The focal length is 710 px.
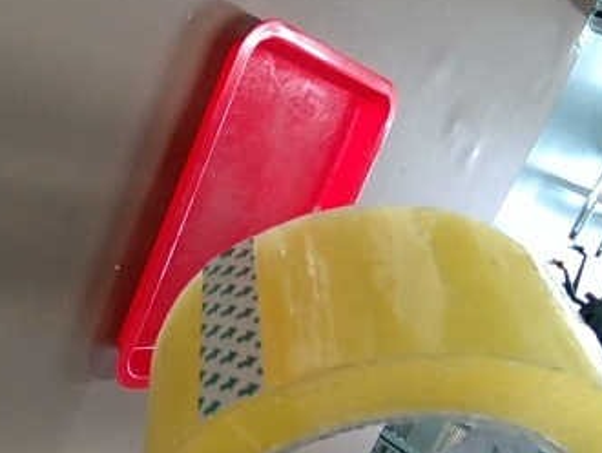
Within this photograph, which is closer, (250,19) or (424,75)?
(250,19)

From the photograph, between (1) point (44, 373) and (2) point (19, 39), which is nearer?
(2) point (19, 39)

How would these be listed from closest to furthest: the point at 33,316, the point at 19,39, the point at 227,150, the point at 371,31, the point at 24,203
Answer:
the point at 19,39 < the point at 24,203 < the point at 33,316 < the point at 227,150 < the point at 371,31

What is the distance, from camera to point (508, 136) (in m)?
1.144

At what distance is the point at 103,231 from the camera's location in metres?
0.550

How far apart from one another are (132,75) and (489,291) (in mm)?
425

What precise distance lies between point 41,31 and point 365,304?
0.380 m

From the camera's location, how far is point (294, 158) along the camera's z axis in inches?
27.91

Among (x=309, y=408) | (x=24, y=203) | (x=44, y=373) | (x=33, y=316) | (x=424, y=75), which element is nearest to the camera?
(x=309, y=408)

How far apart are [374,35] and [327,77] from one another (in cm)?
8.6

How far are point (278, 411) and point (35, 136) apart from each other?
0.396 m

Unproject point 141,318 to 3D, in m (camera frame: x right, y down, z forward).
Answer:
(-0.141, 0.081, 0.610)

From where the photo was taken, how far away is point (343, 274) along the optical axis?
0.442ft

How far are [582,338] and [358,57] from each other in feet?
2.039

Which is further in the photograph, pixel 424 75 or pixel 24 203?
pixel 424 75

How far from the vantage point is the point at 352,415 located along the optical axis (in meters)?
0.122

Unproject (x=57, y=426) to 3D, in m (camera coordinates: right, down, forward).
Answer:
(-0.218, 0.179, 0.605)

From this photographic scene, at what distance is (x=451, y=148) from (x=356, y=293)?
0.898 m

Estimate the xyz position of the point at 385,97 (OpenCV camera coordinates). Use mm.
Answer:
(85, -132, 749)

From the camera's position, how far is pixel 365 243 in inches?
5.53

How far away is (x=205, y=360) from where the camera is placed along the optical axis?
133 millimetres

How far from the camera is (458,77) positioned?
0.921m

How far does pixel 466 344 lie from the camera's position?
0.394 feet
